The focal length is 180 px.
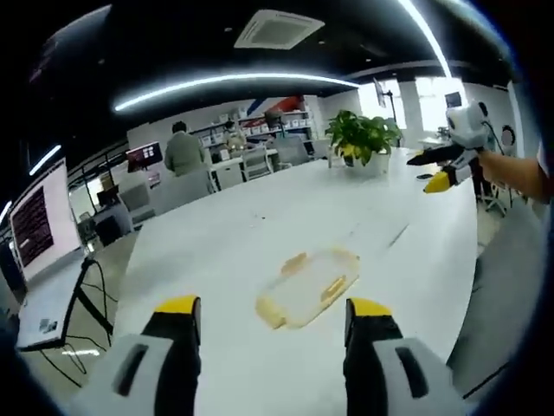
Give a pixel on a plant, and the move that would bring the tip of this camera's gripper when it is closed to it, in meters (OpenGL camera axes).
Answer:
(361, 136), offset (0.384, 0.392, -0.553)

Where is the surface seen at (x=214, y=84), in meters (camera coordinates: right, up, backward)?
(-1.596, 3.496, -3.794)

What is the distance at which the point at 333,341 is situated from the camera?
191 mm

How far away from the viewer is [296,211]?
0.597m

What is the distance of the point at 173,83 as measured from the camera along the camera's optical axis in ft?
8.778

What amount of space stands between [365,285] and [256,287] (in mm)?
196

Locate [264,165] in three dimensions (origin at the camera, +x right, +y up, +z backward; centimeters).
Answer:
(-17.3, 92.4, -330.4)

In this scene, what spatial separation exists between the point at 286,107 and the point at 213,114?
9.125ft

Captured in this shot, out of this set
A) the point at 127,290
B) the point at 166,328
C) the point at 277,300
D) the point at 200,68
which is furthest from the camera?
the point at 200,68

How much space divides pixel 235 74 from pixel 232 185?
2769mm

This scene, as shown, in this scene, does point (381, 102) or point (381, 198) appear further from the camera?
point (381, 102)

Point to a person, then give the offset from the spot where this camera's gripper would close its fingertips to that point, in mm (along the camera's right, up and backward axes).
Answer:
(183, 154), offset (-1190, 850, -2002)

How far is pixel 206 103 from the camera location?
187.85 inches

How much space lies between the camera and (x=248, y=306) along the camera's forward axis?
282 millimetres

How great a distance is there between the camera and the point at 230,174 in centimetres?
301.1

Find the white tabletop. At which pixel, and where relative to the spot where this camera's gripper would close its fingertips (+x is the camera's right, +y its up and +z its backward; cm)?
(260,225), offset (-3.9, 1.8, -43.0)

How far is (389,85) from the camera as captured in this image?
3651 millimetres

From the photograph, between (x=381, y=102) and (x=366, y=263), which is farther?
(x=381, y=102)

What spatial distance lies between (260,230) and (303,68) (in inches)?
202.23

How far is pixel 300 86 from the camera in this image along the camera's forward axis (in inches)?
204.32

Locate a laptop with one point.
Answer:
(35, 251)
